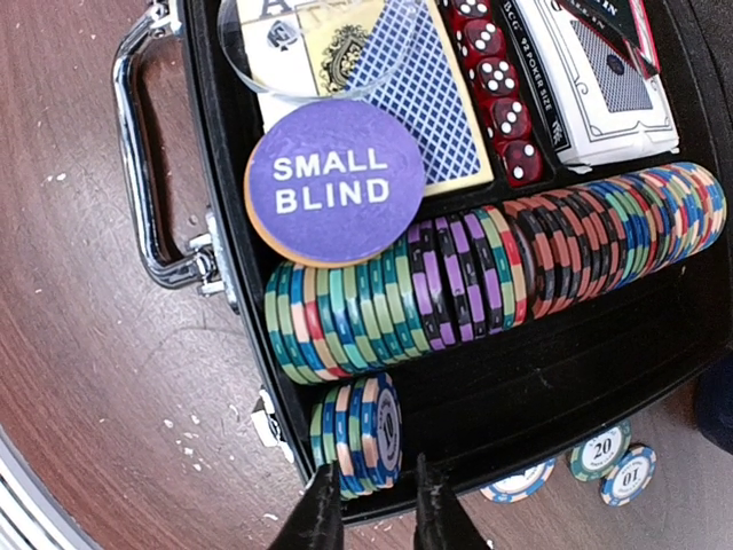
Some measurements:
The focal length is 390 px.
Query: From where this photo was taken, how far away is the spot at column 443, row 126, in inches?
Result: It's about 4.4 inches away.
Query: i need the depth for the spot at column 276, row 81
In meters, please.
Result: Close to 0.104 meters.
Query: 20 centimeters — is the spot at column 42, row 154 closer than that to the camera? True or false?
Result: true
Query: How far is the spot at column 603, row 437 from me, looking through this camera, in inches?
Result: Around 6.3 inches.
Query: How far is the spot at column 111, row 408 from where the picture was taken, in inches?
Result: I'd say 5.4 inches.
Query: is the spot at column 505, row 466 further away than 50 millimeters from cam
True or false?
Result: true
